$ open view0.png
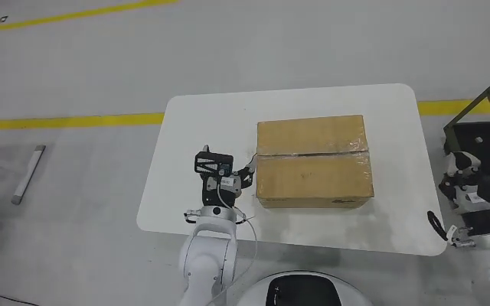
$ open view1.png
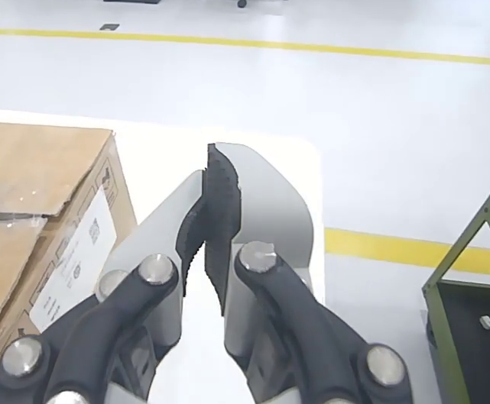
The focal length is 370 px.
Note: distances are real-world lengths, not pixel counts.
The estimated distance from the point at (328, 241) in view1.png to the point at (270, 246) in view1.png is 1.18 metres.
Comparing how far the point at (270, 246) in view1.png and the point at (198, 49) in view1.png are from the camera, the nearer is the point at (270, 246) in view1.png.
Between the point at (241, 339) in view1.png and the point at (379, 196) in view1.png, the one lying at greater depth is the point at (379, 196) in view1.png.
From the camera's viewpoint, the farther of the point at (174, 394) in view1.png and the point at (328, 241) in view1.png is the point at (328, 241) in view1.png.
